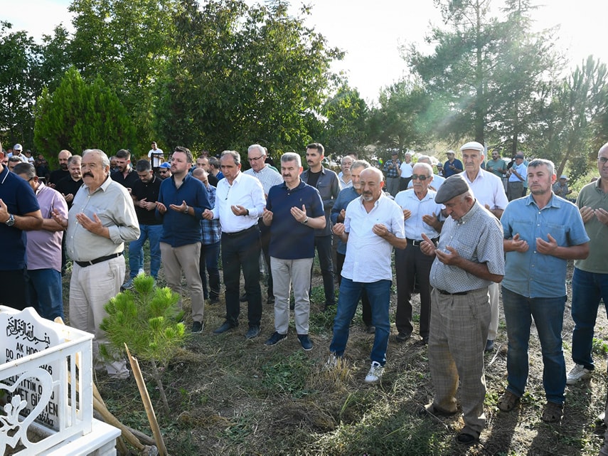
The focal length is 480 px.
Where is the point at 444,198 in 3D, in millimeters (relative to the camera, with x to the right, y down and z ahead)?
(1023, -212, 3483)

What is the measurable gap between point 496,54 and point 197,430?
88.2 feet

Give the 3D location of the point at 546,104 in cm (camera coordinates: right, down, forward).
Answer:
(1269, -648, 2518)

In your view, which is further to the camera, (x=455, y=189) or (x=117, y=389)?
(x=117, y=389)

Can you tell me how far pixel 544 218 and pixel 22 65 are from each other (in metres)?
38.5

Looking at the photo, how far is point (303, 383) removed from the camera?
4500 millimetres

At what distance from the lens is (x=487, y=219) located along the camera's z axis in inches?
140

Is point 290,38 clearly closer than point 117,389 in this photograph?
No

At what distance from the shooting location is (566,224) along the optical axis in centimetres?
391

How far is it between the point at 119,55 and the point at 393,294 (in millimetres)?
33449

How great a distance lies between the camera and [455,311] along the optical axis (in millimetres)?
3644

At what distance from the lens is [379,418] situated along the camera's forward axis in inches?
149

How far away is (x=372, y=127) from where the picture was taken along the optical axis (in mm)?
31694

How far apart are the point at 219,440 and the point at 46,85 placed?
124 ft

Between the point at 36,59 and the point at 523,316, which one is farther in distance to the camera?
the point at 36,59

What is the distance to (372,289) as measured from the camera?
15.0ft

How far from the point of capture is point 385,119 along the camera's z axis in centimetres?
3121

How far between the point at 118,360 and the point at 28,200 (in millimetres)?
1697

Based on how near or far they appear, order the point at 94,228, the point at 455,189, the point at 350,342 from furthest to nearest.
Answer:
the point at 350,342 > the point at 94,228 > the point at 455,189

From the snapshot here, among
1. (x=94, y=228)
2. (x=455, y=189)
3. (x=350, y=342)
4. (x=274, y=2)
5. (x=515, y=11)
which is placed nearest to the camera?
(x=455, y=189)

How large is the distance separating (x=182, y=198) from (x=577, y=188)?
994 inches

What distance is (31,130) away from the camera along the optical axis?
34.9m

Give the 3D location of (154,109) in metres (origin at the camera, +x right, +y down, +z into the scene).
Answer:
(-4.66, -3.68, 14.79)
